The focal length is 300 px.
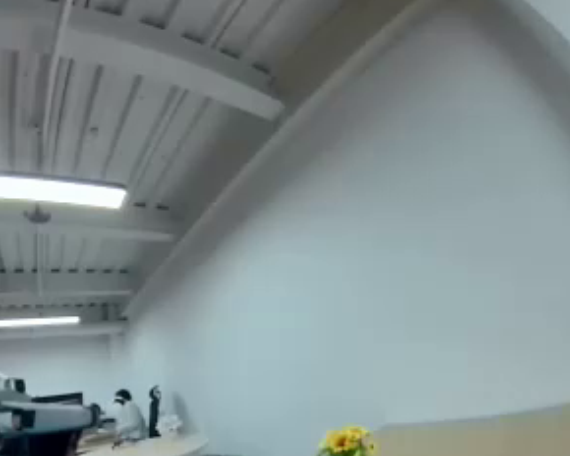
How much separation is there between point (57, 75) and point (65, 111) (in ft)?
0.942

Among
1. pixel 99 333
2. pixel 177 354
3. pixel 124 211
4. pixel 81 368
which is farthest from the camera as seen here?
pixel 99 333

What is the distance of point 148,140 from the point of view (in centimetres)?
222.3

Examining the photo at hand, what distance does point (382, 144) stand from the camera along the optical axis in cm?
156.2

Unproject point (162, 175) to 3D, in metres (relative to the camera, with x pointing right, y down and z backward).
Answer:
(-1.076, -0.511, -2.599)

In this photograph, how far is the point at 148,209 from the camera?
2.887m

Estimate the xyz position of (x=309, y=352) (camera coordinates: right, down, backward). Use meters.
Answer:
(0.170, 0.736, -1.698)

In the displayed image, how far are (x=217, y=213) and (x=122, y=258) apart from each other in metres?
2.081

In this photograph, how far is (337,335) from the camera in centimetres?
158.3

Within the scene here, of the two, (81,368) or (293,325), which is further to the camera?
(81,368)

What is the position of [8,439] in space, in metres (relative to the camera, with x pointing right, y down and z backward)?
(-0.276, 0.197, -0.163)

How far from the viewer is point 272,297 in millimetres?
2000

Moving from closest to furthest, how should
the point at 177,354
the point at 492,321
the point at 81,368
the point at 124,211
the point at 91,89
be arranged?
the point at 492,321
the point at 91,89
the point at 124,211
the point at 177,354
the point at 81,368

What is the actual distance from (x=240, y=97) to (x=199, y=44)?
405mm

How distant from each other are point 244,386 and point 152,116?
2171mm

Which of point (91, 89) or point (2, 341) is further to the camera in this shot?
point (2, 341)

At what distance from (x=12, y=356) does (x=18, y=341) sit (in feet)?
0.981

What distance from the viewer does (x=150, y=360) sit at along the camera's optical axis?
3706mm

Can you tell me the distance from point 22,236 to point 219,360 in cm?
264.4

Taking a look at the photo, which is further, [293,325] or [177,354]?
[177,354]

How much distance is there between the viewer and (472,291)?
115.1cm

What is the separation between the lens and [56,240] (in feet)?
9.417

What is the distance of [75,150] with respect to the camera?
6.545 ft
